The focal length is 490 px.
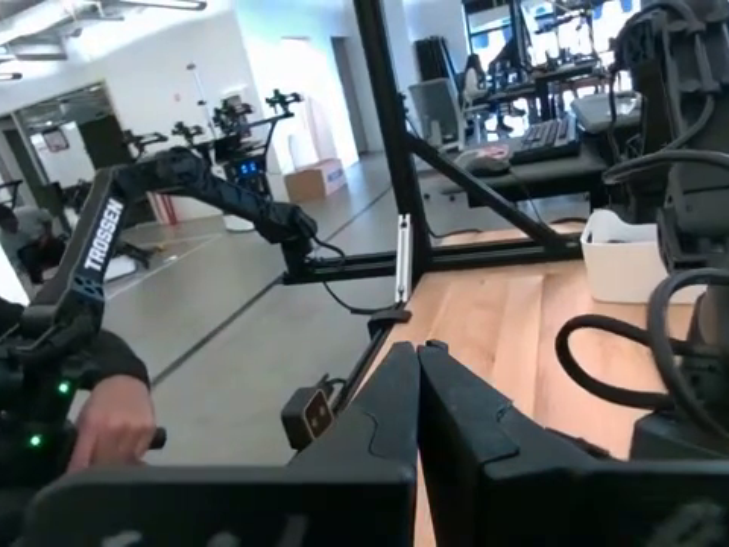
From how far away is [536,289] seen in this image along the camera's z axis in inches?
26.99

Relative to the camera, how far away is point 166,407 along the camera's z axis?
2267 mm

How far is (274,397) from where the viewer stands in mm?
2145

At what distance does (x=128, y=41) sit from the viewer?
16.345 ft

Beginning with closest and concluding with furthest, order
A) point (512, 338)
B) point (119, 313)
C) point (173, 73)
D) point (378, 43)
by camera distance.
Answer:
point (512, 338) → point (378, 43) → point (119, 313) → point (173, 73)

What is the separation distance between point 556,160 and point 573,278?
19.39 inches

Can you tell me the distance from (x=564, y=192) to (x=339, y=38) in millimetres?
5282

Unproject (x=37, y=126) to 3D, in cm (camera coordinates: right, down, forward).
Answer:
(-342.8, -153.5, 516.7)

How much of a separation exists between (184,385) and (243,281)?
1.349m

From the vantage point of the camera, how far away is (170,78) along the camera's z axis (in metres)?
5.003

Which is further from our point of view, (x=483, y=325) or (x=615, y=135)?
(x=615, y=135)

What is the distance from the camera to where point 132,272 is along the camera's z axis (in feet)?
14.919

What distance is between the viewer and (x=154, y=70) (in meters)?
5.016

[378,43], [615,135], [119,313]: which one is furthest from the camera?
[119,313]

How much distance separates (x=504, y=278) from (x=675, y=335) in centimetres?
26.0

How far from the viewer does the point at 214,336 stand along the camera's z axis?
288.0 centimetres

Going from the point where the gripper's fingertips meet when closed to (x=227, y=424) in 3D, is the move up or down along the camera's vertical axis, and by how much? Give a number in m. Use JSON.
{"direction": "down", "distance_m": 0.606}

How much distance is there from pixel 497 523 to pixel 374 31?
0.761 m

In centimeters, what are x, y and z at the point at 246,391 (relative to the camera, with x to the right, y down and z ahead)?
(-53.4, 53.5, 223.7)

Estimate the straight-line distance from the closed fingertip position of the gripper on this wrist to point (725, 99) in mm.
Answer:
348

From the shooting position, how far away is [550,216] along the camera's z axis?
1.032 m

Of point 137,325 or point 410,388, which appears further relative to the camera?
point 137,325

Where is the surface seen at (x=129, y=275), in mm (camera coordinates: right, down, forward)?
(-2160, 22, 4547)

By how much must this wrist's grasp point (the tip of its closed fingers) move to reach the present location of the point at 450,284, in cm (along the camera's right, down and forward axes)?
(12.3, -0.1, 66.1)

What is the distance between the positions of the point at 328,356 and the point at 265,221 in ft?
5.121

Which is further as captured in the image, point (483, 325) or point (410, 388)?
point (483, 325)

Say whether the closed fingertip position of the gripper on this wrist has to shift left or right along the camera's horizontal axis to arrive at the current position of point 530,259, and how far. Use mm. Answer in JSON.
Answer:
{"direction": "right", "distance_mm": 249}
